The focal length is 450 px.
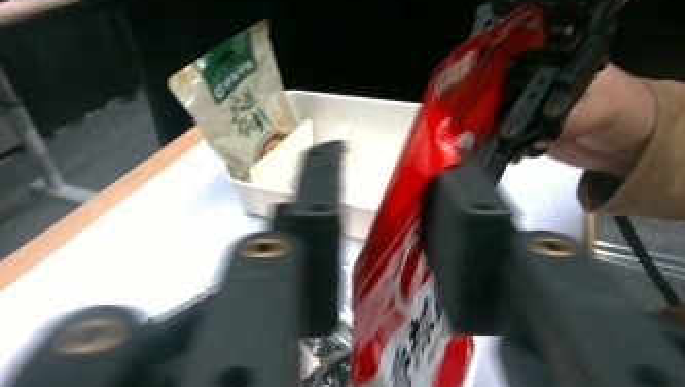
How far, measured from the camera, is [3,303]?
0.418 meters

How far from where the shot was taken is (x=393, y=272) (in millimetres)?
109

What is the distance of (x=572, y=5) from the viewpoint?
0.662 feet

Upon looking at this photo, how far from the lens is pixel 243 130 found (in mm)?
476

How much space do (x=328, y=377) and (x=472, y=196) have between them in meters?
0.255

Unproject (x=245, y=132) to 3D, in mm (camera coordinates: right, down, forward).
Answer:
(-102, -64, 478)

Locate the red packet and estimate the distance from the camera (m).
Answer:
(402, 293), 0.114 m

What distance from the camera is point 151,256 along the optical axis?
1.503 feet

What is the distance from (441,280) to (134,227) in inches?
18.75

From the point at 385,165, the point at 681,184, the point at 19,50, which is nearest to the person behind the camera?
the point at 681,184

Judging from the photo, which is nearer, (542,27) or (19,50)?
(542,27)

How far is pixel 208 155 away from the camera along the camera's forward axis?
62.9 cm

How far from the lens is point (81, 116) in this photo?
2.353 metres

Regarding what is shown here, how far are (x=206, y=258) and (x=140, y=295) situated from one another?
67 mm

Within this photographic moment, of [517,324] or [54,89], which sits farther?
[54,89]

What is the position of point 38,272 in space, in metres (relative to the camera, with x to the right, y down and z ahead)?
(-0.305, 0.079, 0.451)

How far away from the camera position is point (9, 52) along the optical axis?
6.513 feet

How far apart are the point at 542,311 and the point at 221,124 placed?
42.1 centimetres
